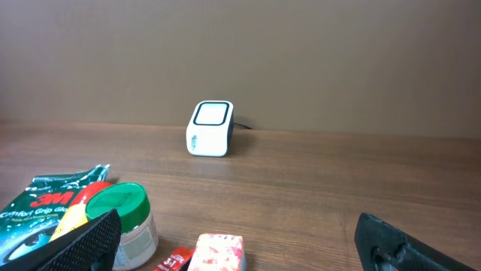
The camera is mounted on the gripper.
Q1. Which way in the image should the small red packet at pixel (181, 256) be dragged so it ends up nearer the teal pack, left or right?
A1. left

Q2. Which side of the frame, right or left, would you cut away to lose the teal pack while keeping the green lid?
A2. left

